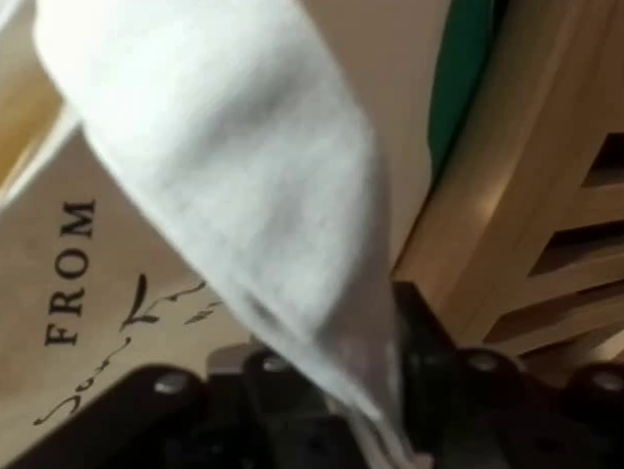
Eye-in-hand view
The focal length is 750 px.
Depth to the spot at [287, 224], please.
123 mm
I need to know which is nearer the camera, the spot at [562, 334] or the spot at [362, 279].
the spot at [362, 279]
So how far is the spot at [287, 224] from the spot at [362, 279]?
16 mm
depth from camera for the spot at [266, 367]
126 mm
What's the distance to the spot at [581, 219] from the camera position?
342 mm
